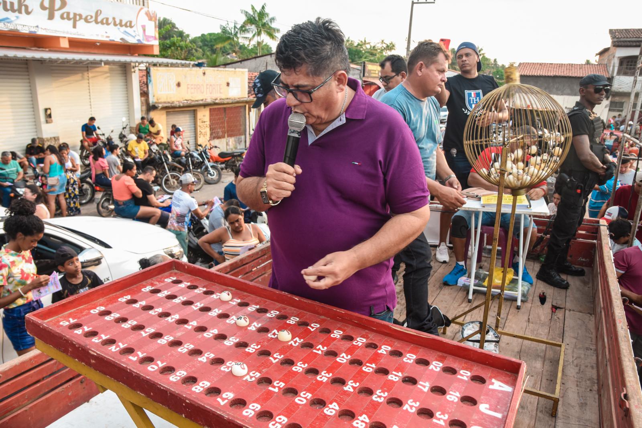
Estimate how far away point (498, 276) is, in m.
4.71
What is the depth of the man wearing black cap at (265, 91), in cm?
421.9
